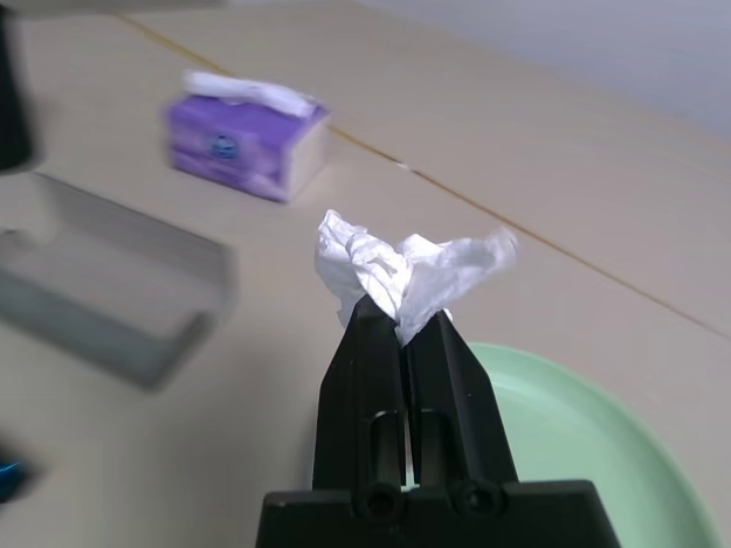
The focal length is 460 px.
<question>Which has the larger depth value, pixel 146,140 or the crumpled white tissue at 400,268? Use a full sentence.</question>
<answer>Looking at pixel 146,140 and the crumpled white tissue at 400,268, the one further back is pixel 146,140.</answer>
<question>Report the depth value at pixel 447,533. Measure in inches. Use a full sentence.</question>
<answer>From the viewpoint of this photo, pixel 447,533 is 2.4 inches away.</answer>
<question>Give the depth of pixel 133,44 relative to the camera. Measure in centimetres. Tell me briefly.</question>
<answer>Pixel 133,44 is at a depth of 60.0 centimetres.</answer>
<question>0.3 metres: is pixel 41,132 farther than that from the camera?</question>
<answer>yep</answer>
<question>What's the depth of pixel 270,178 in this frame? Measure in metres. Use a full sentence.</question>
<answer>Seen from the camera, pixel 270,178 lies at a depth of 0.392 metres.</answer>
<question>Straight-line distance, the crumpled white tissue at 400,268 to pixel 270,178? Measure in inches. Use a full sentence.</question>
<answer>Measured point to point, the crumpled white tissue at 400,268 and pixel 270,178 are 11.6 inches apart.</answer>
